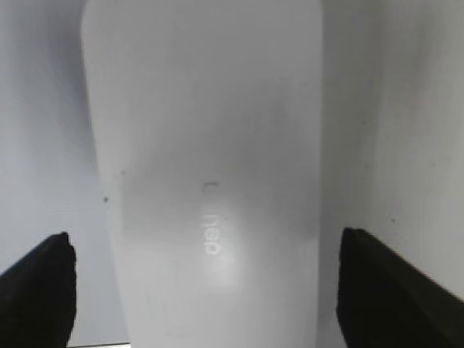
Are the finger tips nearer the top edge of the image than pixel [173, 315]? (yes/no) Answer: yes
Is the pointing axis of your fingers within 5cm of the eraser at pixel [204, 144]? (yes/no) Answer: yes
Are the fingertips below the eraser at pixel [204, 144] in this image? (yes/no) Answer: yes
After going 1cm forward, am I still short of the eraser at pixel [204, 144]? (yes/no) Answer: yes
